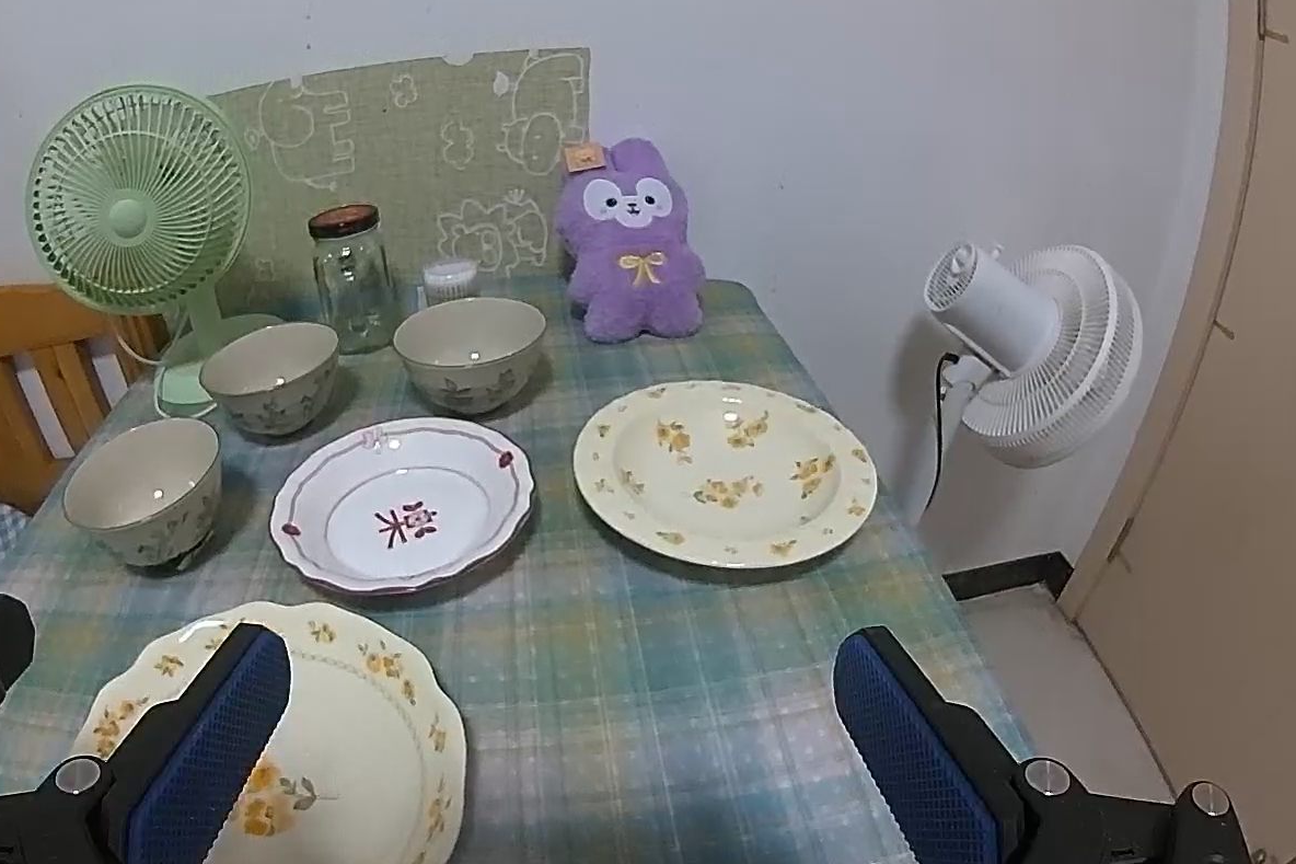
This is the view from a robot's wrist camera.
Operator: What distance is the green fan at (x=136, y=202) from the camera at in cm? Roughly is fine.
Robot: 45
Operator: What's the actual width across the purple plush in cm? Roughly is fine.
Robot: 12
